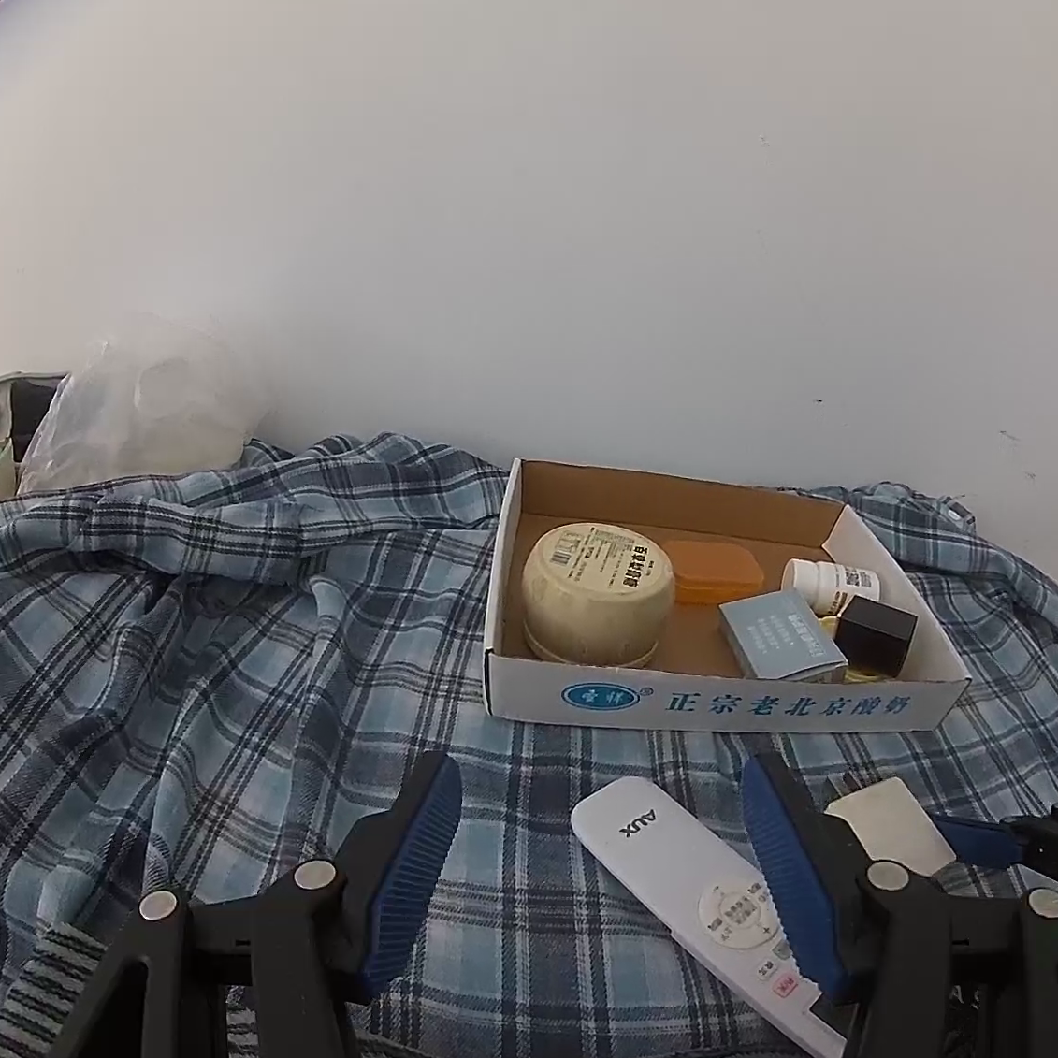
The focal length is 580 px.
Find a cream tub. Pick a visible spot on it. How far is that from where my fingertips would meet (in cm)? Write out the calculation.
Where the fingertips would meet: pixel (600, 761), depth ≈ 13.1 cm
Cream tub: pixel (599, 589), depth ≈ 24.7 cm
Ahead = object depth - fingertip depth = 24.7 - 13.1 = 11.6 cm
Right of the fingertips ≈ -0.1 cm
Down from the fingertips ≈ -4.4 cm
Straight-line distance = √(ahead² + right² + down²) = √(11.6² + (-0.1)² + (-4.4)²) = 12.4 cm
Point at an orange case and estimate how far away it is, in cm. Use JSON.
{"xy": [709, 571], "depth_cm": 32.6}
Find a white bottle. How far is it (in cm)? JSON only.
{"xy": [833, 577], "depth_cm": 32.4}
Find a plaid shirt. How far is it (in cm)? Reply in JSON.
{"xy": [181, 654], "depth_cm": 22.6}
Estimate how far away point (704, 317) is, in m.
0.38
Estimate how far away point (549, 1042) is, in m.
0.14
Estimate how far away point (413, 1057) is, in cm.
11.6
